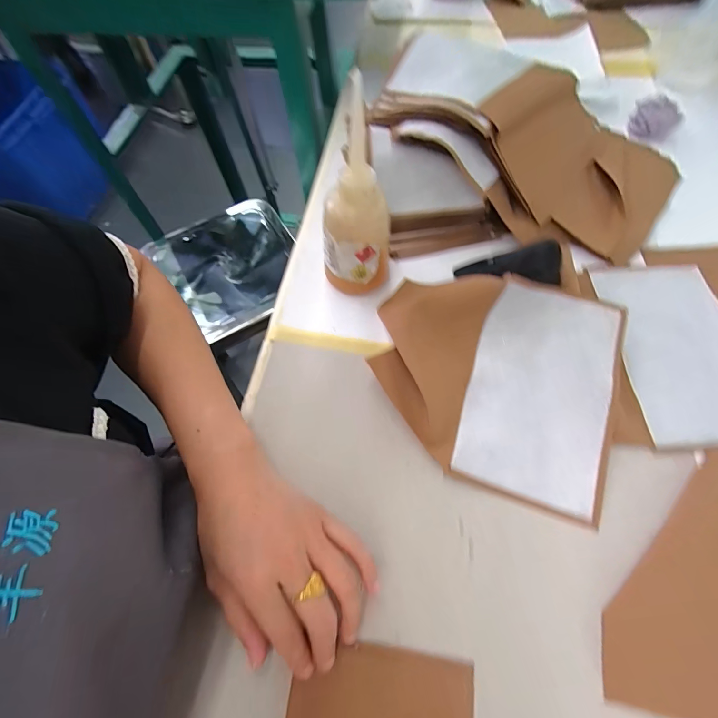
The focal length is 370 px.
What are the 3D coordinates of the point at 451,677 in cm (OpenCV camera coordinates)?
(5.9, 20.3, 23.5)

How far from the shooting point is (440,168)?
369 mm

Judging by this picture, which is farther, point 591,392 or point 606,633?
point 591,392

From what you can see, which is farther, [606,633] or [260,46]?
[260,46]

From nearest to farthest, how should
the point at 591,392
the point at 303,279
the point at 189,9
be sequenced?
the point at 591,392
the point at 303,279
the point at 189,9

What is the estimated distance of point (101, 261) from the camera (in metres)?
0.272

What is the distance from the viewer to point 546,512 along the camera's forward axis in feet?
0.921

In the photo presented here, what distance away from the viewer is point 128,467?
0.677 feet

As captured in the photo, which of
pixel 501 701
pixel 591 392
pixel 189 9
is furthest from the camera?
pixel 189 9

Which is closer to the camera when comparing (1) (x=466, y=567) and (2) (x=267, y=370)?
(1) (x=466, y=567)

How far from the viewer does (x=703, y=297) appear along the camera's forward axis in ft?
1.135

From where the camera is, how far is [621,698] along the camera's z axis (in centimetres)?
23.1

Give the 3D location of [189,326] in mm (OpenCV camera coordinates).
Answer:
(-145, -28, 313)

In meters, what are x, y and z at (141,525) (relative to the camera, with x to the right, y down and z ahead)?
(-0.121, 0.092, 0.204)

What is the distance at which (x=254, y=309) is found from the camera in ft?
2.142

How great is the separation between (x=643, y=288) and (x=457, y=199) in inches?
7.93

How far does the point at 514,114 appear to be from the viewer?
0.358 m

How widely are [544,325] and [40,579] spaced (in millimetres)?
356

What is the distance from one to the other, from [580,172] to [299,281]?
330mm

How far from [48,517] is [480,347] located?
0.301 metres

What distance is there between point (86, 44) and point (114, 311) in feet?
6.962

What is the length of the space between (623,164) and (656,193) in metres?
0.050

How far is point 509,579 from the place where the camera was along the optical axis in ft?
0.871
